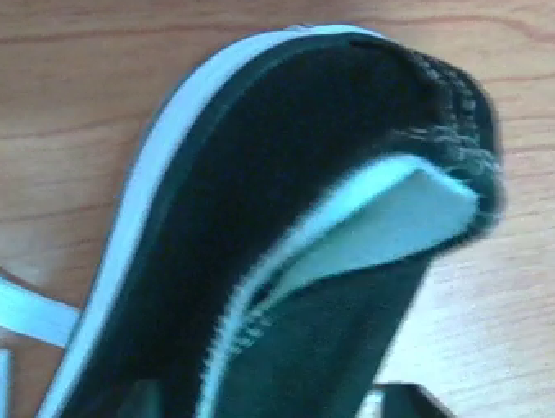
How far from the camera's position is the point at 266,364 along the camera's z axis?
0.493 ft

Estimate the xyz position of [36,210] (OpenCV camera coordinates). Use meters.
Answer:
(-0.052, 0.000, 0.136)

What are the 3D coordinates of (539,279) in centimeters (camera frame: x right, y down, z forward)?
(7.6, 2.0, 18.7)

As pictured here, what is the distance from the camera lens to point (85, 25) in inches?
5.01

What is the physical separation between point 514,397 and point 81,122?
0.15m

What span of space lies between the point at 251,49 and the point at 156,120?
0.03 m

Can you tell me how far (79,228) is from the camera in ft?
0.46

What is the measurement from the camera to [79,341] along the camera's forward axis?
138 millimetres

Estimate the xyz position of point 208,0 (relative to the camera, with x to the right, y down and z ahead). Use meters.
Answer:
(-0.015, -0.044, 0.133)

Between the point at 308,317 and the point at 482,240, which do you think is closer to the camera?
the point at 308,317

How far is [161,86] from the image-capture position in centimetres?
13.6

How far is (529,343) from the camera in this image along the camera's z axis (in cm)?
19.5

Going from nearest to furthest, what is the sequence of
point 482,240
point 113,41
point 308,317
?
point 113,41 → point 308,317 → point 482,240

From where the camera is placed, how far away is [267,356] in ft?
0.49

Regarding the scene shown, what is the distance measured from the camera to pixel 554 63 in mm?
165

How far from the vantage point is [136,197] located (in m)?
0.14

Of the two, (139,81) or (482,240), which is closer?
(139,81)

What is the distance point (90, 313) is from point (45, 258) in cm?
1.6

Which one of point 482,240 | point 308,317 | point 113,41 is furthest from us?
point 482,240

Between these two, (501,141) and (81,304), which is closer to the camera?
(81,304)

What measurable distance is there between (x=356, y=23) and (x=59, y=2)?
2.54 inches

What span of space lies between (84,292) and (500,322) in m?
0.12
